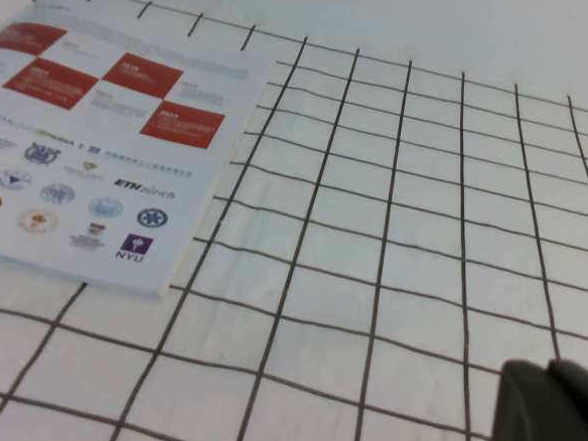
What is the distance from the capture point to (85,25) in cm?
49.7

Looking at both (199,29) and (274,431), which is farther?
(199,29)

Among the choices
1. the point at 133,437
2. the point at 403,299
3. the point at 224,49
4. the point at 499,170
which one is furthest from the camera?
the point at 224,49

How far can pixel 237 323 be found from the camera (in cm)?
30.1

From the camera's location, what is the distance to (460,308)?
33.6 cm

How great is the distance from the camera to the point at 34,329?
27.8 centimetres

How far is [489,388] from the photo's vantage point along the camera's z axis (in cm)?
29.9

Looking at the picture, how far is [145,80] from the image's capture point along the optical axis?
45.3 cm

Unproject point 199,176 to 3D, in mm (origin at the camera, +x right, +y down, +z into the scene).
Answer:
(-58, -27, 380)

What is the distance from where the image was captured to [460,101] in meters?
0.516

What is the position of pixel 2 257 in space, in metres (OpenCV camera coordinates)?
(-0.144, 0.018, 0.305)

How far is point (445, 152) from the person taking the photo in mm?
453

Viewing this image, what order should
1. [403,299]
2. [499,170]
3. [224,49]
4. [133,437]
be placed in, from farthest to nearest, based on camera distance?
1. [224,49]
2. [499,170]
3. [403,299]
4. [133,437]

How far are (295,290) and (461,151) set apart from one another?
0.204m

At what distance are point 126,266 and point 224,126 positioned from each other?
149 millimetres

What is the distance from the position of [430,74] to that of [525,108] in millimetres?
86

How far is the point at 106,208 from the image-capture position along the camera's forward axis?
13.50 inches

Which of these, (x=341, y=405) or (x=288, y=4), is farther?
(x=288, y=4)

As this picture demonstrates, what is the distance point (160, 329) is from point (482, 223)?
221mm

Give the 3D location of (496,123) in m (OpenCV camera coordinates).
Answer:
(0.165, -0.079, 0.500)

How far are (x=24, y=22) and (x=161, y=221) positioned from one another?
0.249 metres

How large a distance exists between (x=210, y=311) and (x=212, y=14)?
343 mm

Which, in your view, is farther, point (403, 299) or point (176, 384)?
point (403, 299)
